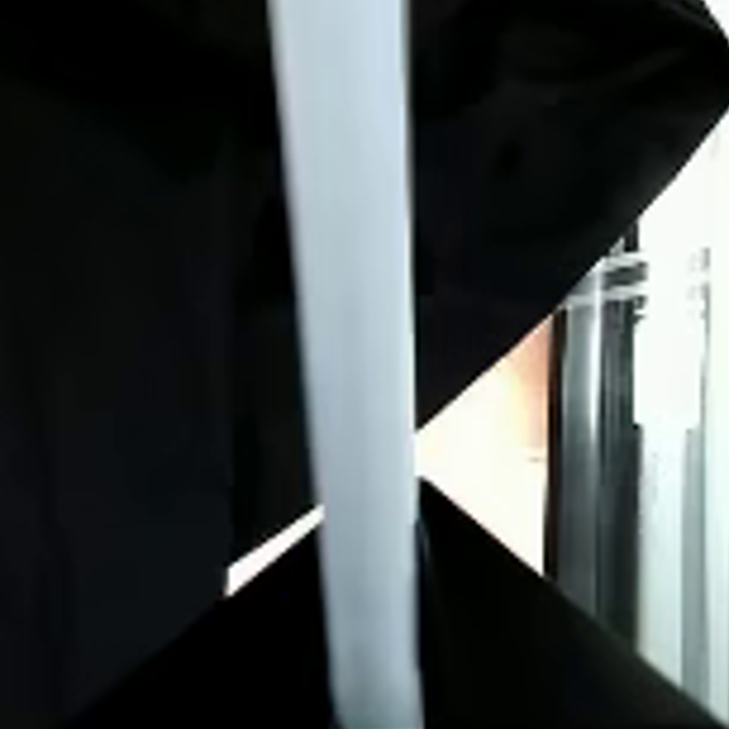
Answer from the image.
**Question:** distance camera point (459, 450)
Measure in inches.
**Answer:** 12 inches

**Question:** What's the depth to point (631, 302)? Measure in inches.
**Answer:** 13 inches

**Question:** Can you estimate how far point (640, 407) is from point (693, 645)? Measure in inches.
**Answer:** 3 inches

